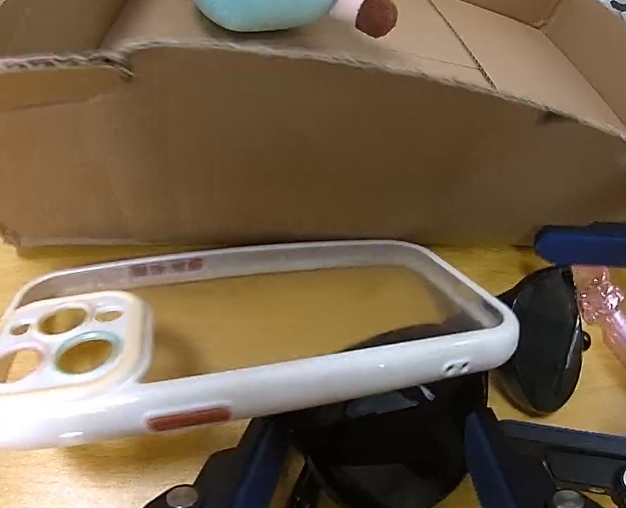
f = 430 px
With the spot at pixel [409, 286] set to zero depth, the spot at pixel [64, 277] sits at -3.2 cm.
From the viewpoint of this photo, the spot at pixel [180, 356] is 13.1 cm away.
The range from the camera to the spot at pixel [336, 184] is 12.5 cm.
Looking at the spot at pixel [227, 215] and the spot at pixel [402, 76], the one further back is the spot at pixel [227, 215].
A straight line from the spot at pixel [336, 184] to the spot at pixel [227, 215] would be 3.6 cm long.
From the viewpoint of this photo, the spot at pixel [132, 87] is 8.3 cm away.
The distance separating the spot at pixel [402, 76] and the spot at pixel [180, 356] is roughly 10.4 cm.
